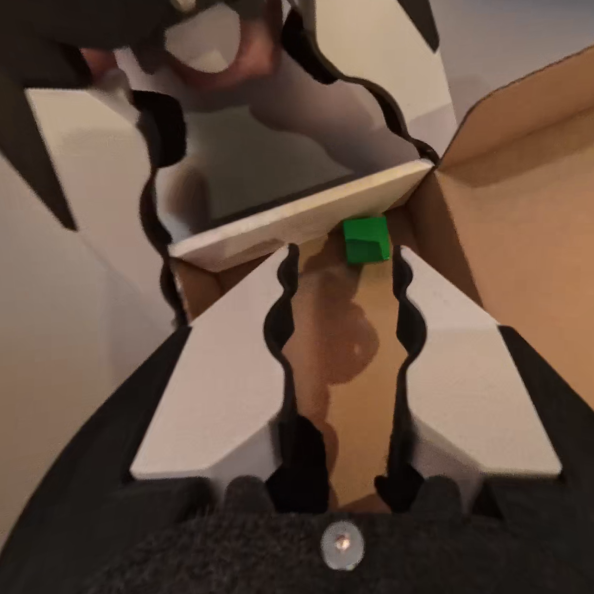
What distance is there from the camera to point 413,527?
0.165ft

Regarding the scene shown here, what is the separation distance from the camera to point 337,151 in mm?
190

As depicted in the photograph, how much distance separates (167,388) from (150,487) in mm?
21

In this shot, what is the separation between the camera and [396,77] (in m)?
0.113

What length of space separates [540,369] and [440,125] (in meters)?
0.092

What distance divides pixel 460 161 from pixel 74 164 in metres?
0.122

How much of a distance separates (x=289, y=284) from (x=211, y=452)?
65mm

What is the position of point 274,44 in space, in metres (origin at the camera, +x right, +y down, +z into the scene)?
(-0.007, -0.093, 0.138)

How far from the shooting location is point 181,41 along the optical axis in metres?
0.118

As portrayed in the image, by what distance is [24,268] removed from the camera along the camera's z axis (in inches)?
7.84

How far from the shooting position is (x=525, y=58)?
7.18 inches

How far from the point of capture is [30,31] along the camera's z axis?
0.311 feet

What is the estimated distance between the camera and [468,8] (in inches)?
7.27

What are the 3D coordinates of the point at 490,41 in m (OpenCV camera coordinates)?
(0.105, -0.138, 0.184)

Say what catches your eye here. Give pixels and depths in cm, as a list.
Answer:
- end wall (289, 222): 14.6 cm
- green cube (364, 239): 16.6 cm
